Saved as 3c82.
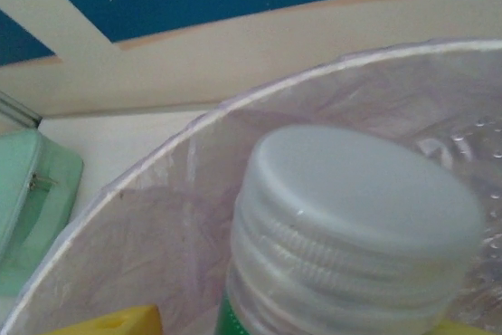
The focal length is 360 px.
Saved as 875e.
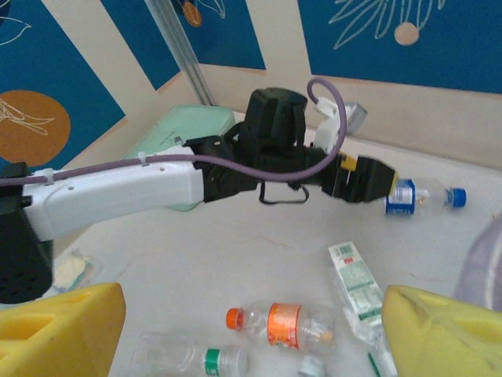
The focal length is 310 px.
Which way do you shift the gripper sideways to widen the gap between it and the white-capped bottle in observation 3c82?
Left.
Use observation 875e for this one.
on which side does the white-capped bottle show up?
Left.
